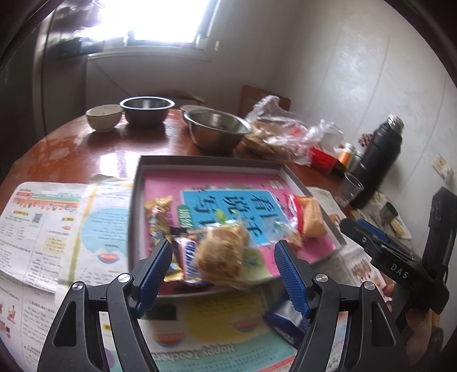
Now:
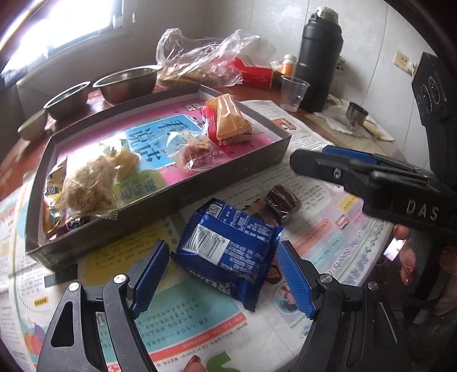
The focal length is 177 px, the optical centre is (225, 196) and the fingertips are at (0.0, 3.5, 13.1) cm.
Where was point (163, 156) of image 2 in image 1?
[260, 234]
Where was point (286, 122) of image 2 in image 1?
[338, 218]
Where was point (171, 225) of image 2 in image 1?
[263, 294]
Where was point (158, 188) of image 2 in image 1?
[259, 265]
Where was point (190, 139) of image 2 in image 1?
[288, 232]
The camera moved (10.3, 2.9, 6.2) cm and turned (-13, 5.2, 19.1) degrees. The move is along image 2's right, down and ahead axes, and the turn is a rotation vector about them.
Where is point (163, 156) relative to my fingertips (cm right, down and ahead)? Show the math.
In image 1: (260, 234)
Lens distortion: small
Corrected for the turn = (260, 234) rotated by (13, -5.2, -19.1) degrees = (247, 183)
Shift in x = 247 - 163 = 84 px
Pixels from centre = 247 - 225 = 22 px
Depth = (focal length * move right - pixels from centre * move ahead) / shift = (177 * 10.3 - 22 * 6.2) / 84 = (1823.1 - 136.4) / 84 = 1686.7 / 84 = 20.1 cm
Right of the camera ~ -7.4 cm
Down from the camera ~ -4.8 cm
Offset = (right, down, depth) - fingertips = (-7.4, -4.8, 20.1) - (0.0, 3.5, 13.1) = (-7.4, -8.3, 7.0) cm
Between the fingers? no
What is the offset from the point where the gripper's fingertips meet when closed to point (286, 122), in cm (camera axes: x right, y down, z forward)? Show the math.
In image 1: (338, 218)
Lens distortion: too large to triangulate
Depth ~ 29.9 cm
Right of the camera ~ 11.6 cm
Down from the camera ~ -13.9 cm
Offset = (right, down, depth) - fingertips = (11.6, -13.9, 29.9) - (0.0, 3.5, 13.1) = (11.6, -17.4, 16.8) cm
Between the fingers? no
